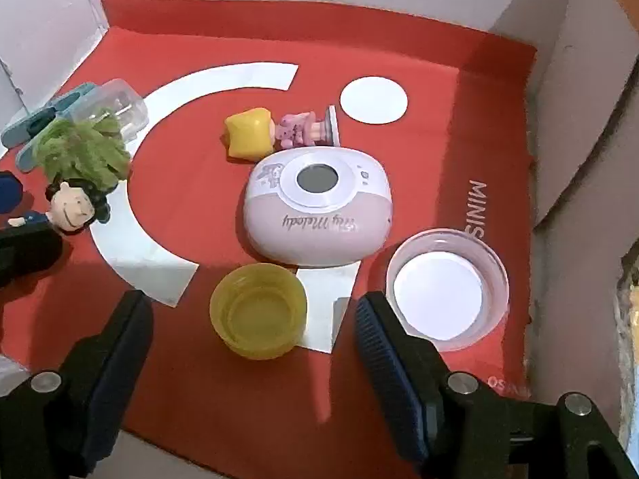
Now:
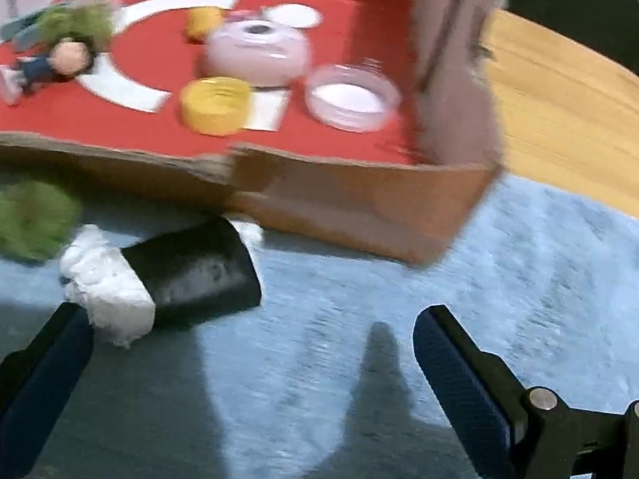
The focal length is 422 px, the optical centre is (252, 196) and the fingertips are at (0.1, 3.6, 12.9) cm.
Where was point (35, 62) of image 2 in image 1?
[28, 221]
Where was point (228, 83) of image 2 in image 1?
[273, 279]
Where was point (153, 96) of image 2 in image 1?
[179, 273]
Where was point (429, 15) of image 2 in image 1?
[555, 106]
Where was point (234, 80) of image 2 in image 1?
[281, 271]
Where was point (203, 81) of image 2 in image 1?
[241, 271]
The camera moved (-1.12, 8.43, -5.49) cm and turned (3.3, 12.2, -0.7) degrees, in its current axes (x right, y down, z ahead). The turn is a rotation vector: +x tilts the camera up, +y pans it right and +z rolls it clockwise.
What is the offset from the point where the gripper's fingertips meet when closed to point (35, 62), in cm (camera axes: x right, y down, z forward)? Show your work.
Same point in image 1: (28, 221)
Lens distortion: too large to triangulate
Depth ≈ 18.1 cm
Right of the camera ≈ -10.7 cm
Down from the camera ≈ -6.6 cm
From the fingertips = (right, down, depth) - fingertips = (-10.7, -6.6, 18.1) - (0.1, 3.6, 12.9) = (-10.8, -10.2, 5.2) cm
Is that point where the fingertips would close? no
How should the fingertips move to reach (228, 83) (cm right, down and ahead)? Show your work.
Same point in image 1: (273, 279)
Lens distortion: small
Corrected for the turn = (273, 279) rotated by (-3.3, -12.2, 0.7) degrees = (181, 306)
Disparity in y = 306 - 83 = 223 px
Pixels from centre = 306 - 196 = 110 px
Depth = (focal length * move down - pixels from centre * move ahead) / disparity = (422 * 8.43 - 110 * (-5.49)) / 223 = (3557.46 - (-603.9)) / 223 = 4161.36 / 223 = 18.7 cm
Right of the camera ≈ -1.1 cm
Down from the camera ≈ -5.2 cm
From the fingertips = (right, down, depth) - fingertips = (-1.1, -5.2, 18.7) - (0.1, 3.6, 12.9) = (-1.2, -8.8, 5.8) cm
Is that point where the fingertips would close? no
